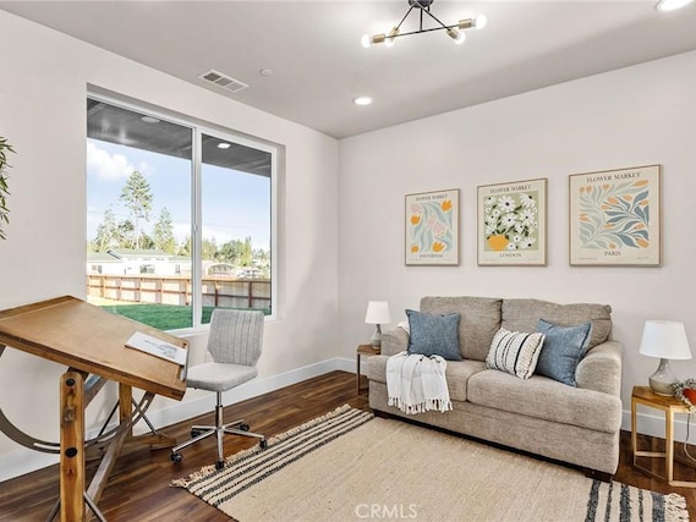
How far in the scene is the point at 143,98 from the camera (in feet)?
10.4

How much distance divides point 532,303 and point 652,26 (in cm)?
206

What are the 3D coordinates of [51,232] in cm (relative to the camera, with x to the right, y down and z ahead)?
(-191, -18, 267)

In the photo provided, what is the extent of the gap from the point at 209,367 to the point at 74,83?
7.10 feet

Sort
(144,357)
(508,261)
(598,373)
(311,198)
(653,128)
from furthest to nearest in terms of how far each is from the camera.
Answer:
(311,198), (508,261), (653,128), (598,373), (144,357)

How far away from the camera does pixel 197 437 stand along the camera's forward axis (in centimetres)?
296

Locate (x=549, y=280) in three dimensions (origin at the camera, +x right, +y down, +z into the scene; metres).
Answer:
(1.73, 0.17, 3.59)

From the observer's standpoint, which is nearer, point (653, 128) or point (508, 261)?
point (653, 128)

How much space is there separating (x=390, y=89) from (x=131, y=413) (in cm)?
321

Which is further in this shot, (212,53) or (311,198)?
(311,198)

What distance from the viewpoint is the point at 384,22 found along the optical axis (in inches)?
103

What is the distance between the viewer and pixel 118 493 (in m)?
2.32

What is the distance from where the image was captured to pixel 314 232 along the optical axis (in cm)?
475

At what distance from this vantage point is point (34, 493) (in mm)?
2327

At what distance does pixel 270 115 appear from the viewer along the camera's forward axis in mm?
4211

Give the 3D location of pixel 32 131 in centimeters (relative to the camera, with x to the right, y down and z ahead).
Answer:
(-197, -81, 258)

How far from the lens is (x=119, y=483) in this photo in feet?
7.94

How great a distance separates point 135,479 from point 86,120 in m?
2.38

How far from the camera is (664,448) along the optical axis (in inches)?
116

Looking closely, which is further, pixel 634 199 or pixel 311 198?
pixel 311 198

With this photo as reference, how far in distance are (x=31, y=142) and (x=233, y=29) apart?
57.0 inches

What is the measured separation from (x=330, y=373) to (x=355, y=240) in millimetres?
1584

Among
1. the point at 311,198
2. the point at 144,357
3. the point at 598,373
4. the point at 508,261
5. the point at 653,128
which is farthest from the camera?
the point at 311,198
